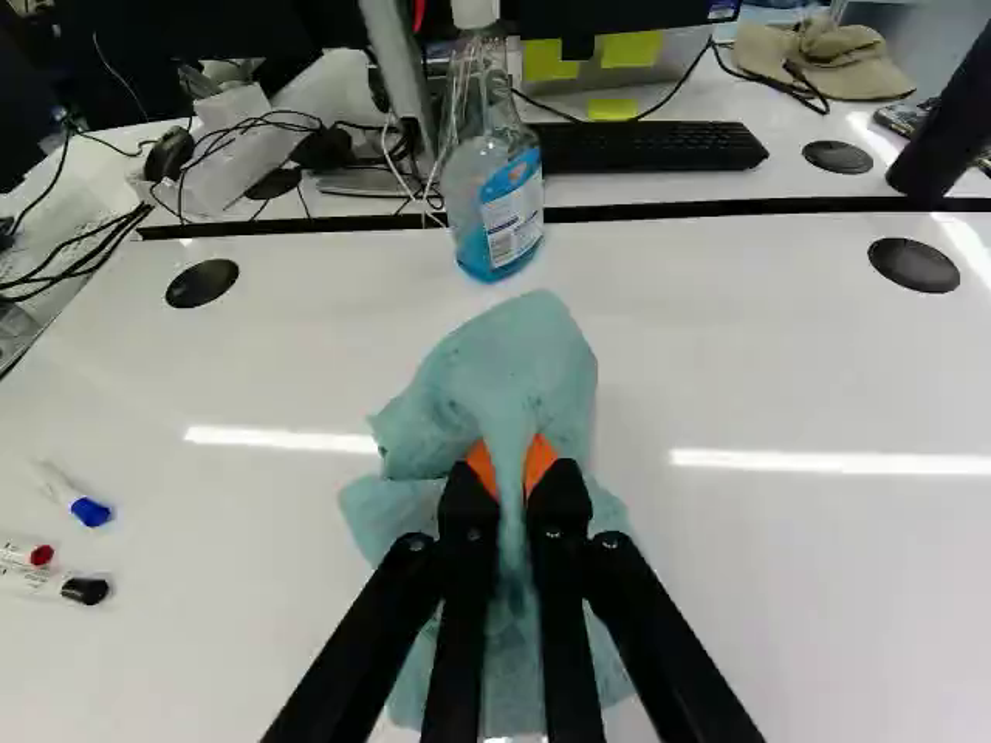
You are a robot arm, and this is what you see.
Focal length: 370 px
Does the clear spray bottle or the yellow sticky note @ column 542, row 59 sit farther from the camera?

The yellow sticky note is further away.

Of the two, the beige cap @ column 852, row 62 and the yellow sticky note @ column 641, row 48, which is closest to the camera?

That's the yellow sticky note.

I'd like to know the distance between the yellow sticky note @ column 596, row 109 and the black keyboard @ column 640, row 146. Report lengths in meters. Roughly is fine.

They're about 0.19 m apart.

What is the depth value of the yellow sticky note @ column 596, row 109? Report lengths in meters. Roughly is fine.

Looks like 0.62 m.

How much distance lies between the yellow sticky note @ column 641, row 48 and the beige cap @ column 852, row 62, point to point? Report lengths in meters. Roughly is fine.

Approximately 0.43 m.

